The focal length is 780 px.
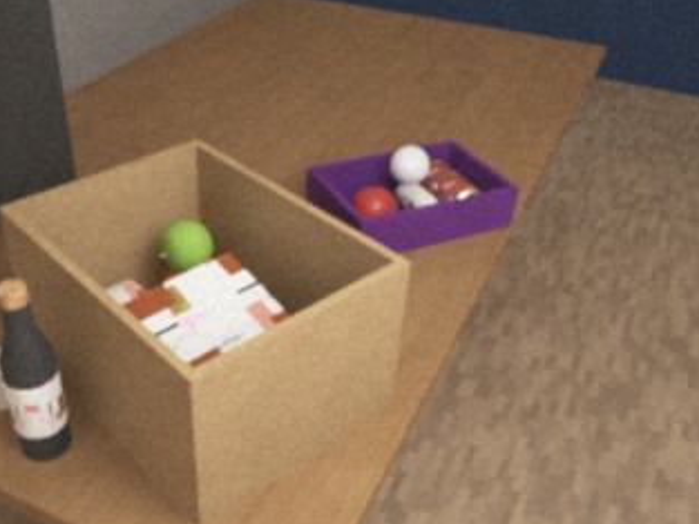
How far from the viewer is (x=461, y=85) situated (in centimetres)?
190.9

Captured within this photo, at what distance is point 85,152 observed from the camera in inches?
59.68

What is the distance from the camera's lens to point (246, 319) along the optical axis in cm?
94.5

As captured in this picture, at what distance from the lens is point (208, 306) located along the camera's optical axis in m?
0.95

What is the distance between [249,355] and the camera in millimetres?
741

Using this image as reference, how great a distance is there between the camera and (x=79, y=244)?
3.325 feet

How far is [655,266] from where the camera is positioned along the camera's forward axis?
2462mm

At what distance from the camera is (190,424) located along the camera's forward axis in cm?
73.0

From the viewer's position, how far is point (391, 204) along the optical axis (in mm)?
1298

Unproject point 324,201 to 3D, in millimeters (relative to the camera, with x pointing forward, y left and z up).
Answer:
(1323, 44, 101)
